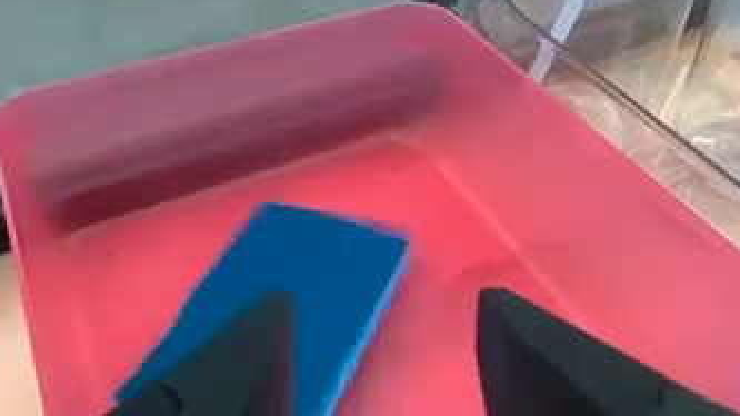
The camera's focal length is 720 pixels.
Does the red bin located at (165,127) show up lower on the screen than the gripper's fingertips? no
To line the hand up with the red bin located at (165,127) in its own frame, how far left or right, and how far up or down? 3.1 inches to the left, 0.8 inches down
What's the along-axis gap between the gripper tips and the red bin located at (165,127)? 7.9 inches
